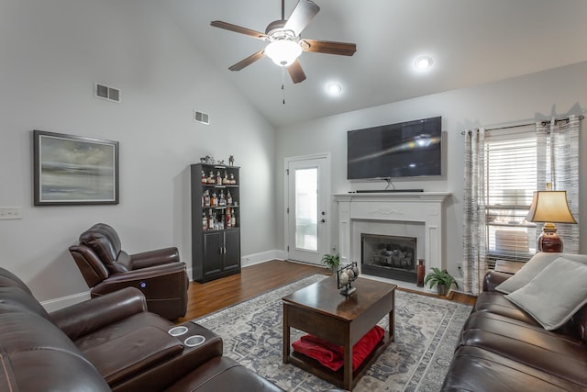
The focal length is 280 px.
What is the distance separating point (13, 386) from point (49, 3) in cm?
427

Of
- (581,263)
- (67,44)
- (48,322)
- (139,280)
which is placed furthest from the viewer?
(67,44)

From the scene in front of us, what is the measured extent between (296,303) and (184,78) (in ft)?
12.9

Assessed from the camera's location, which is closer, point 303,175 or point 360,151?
point 360,151

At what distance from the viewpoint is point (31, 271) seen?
10.2 ft

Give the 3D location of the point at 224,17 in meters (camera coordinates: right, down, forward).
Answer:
(-0.98, -2.53, 4.00)

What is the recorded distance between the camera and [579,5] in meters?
2.85

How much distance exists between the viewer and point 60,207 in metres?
3.32

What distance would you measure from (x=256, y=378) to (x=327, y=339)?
827mm

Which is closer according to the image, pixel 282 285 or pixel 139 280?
pixel 139 280

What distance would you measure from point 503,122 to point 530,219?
5.04 feet

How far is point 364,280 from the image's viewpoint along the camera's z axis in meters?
2.78

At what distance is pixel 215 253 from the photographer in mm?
4598

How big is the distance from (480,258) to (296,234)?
10.4 feet

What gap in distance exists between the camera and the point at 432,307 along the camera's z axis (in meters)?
3.39

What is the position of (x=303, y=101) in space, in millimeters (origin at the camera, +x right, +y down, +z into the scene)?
(177, -1732, 5160)

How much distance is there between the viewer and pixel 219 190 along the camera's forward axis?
5.04 meters

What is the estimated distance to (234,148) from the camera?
529 centimetres

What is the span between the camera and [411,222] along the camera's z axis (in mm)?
4340

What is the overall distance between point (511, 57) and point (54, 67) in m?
5.42

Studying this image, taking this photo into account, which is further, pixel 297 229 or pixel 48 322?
pixel 297 229

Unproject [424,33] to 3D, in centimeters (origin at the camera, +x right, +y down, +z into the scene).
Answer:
(162, -201, 349)

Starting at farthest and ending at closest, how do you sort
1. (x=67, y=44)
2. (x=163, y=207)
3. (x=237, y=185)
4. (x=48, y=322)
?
1. (x=237, y=185)
2. (x=163, y=207)
3. (x=67, y=44)
4. (x=48, y=322)
